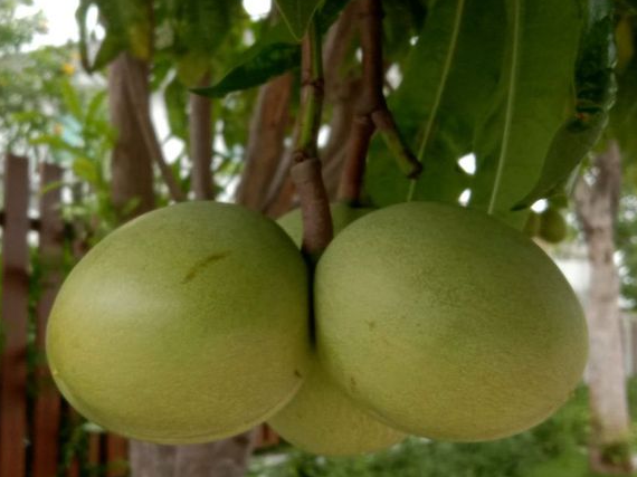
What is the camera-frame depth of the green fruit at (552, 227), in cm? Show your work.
Edges: (552, 207), (552, 243)
True size parallel to the image plane ≈ 7.0 cm
Size in the image = 243 − 207 = 36 px
Focal length ≈ 940 px
Depth = focal length × true size / size in the image = 940 × 7.0 / 36 = 182.8 cm
